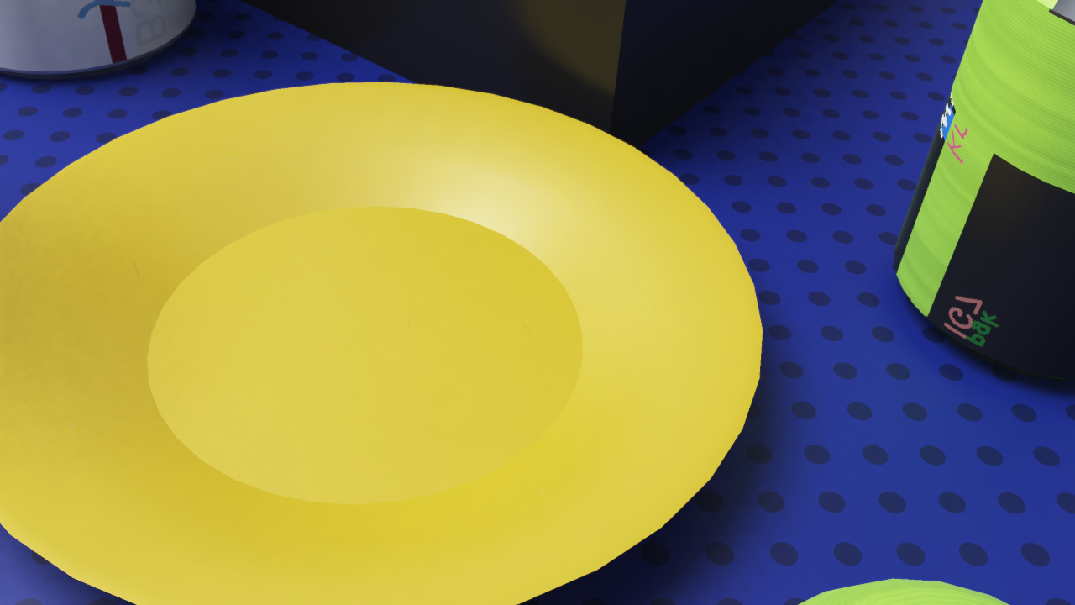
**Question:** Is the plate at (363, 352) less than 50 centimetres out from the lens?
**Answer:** yes

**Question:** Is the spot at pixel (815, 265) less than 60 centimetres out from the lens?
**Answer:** yes

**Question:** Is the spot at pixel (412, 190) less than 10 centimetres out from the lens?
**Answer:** no

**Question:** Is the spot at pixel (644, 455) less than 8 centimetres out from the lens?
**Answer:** no

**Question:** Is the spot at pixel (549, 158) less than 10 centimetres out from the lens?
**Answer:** no

